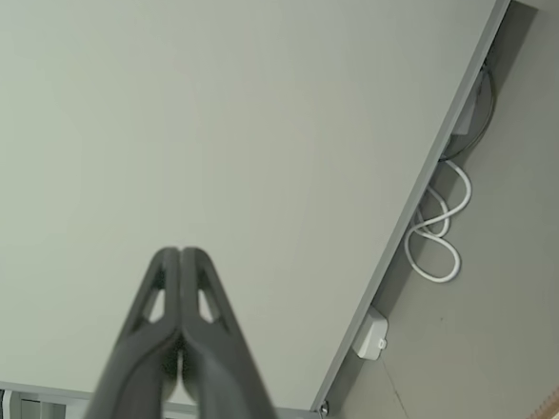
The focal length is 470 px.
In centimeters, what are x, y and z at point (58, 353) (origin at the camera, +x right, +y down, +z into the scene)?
(-43.1, 28.4, 83.9)

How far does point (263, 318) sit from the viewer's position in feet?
2.927

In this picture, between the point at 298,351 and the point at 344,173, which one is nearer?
the point at 344,173

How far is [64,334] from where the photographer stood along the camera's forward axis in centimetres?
82.3

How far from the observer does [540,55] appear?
72.9 cm

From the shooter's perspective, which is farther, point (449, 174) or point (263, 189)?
point (449, 174)

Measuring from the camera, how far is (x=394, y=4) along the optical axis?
26.91 inches

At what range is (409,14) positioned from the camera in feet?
2.276

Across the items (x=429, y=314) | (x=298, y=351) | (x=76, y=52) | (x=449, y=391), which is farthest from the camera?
(x=298, y=351)

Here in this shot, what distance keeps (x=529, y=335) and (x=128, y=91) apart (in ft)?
2.069

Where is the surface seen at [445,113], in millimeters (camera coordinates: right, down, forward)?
(245, -144, 773)

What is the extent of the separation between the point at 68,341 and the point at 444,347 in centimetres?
66.9

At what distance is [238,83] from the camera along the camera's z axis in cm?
68.3

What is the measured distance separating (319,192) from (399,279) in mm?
286

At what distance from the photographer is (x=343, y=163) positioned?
2.546 feet

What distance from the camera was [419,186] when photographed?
82.1 cm

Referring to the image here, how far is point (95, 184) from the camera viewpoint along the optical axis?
703 mm

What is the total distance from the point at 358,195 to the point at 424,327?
26.3 cm

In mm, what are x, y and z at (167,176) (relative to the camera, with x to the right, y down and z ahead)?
(-178, -53, 724)

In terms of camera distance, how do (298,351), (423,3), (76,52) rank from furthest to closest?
(298,351) → (423,3) → (76,52)

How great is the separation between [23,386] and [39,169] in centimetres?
49.4

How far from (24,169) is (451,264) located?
2.308 ft

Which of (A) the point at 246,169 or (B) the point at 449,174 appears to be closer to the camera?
(A) the point at 246,169
